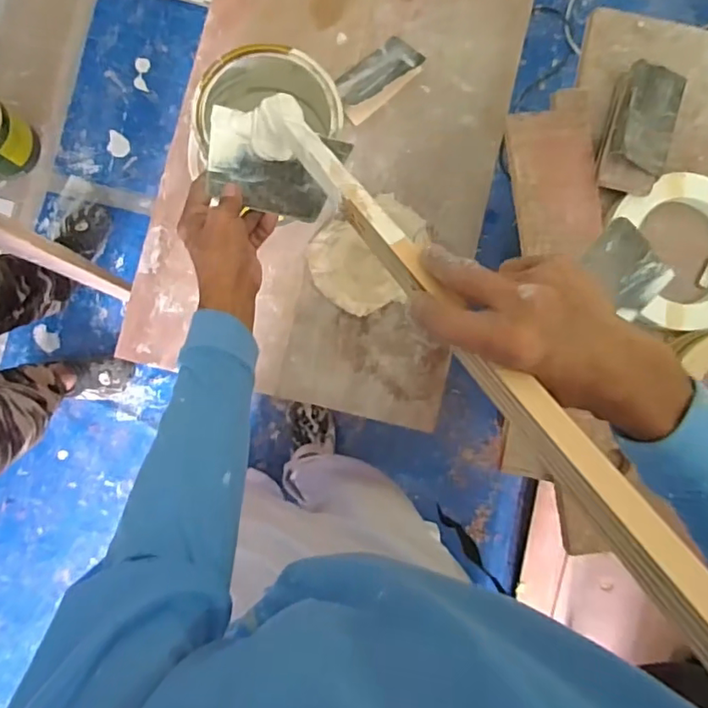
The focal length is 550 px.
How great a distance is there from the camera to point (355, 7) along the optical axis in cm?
79.6

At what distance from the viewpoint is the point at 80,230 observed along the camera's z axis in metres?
1.315

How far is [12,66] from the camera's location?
4.517 feet

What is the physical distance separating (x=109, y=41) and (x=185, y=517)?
57.42 inches

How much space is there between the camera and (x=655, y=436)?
0.333 metres

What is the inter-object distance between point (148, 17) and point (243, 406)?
4.589 feet

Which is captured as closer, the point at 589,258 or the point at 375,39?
the point at 589,258

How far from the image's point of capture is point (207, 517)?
41.1 cm

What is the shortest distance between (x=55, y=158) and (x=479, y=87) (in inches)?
43.91

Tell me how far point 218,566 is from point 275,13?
0.760 meters

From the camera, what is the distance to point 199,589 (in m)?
0.387

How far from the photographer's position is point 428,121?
2.687 ft

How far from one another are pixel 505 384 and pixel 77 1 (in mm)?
1619

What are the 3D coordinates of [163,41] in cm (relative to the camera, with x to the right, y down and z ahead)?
(-52.2, -85.5, 139.8)

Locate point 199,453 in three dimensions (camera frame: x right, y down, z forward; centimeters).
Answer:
(-12.1, 7.3, 42.7)

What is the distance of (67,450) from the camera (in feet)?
4.519

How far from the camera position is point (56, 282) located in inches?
47.36

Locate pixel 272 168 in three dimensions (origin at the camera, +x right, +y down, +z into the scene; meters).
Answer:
(-0.086, -0.193, 0.546)

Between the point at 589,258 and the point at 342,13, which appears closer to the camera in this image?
the point at 589,258

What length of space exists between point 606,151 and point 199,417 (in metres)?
0.579
